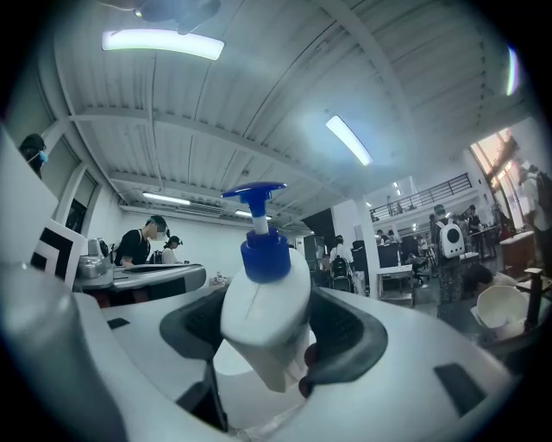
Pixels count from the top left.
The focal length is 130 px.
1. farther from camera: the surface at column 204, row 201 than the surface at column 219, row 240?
no
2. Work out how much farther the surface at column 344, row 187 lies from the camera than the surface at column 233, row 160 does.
0.95 meters
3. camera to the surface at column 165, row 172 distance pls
2.12 meters
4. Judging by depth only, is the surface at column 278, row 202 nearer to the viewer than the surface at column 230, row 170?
no
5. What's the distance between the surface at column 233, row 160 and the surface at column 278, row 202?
1.95 meters
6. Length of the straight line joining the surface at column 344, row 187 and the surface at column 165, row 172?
4.21 meters
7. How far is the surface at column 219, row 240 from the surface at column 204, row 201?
1.42 meters
